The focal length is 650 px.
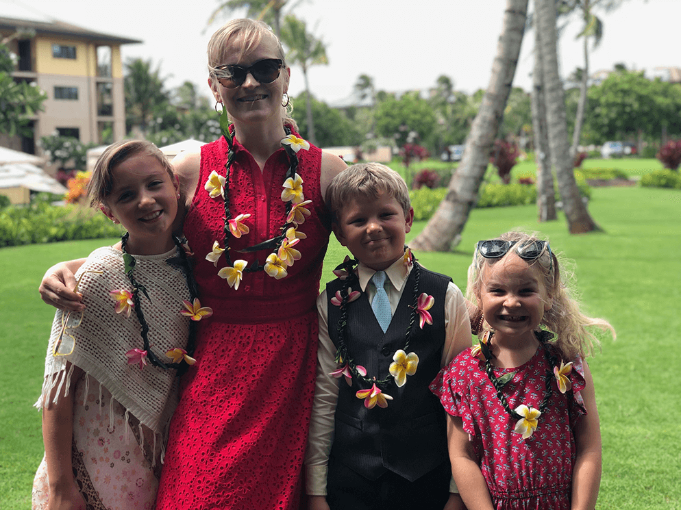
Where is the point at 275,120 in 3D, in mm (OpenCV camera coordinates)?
(-247, -507, 2439)

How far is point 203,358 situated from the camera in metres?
2.31

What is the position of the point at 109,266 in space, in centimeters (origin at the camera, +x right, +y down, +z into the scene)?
(-82, 4, 228)

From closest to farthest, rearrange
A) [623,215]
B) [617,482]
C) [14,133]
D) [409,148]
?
[617,482] < [14,133] < [623,215] < [409,148]

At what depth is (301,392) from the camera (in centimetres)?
233

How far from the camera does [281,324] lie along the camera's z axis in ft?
7.63

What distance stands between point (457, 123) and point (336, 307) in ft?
204

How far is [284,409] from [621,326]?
589 cm

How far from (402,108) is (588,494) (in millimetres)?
62606

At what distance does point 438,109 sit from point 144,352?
67.1 m

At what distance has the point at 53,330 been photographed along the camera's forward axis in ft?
7.32

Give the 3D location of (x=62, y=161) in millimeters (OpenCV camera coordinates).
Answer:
(-13734, -4640, 31903)

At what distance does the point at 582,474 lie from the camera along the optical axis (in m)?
2.05

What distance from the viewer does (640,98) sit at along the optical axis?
176 ft

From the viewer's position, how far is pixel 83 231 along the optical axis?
13929 millimetres

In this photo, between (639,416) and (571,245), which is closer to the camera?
(639,416)

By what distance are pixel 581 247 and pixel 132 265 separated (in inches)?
436

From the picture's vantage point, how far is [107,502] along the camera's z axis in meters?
2.26

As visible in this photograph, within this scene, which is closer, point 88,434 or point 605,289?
point 88,434

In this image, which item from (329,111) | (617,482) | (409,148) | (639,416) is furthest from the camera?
(329,111)

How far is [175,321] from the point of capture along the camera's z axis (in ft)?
7.76

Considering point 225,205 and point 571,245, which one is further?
point 571,245

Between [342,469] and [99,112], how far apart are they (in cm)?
3966
